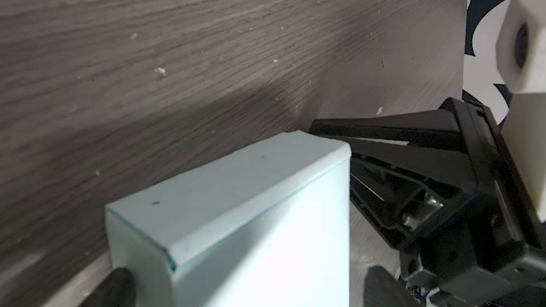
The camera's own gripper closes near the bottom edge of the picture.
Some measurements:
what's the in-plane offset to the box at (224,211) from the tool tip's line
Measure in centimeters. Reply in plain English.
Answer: Adjust 0.6 centimetres to the left and 1.9 centimetres up.
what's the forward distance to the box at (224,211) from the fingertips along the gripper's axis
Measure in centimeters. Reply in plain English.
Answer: Roughly 1.1 centimetres ahead of the tips.
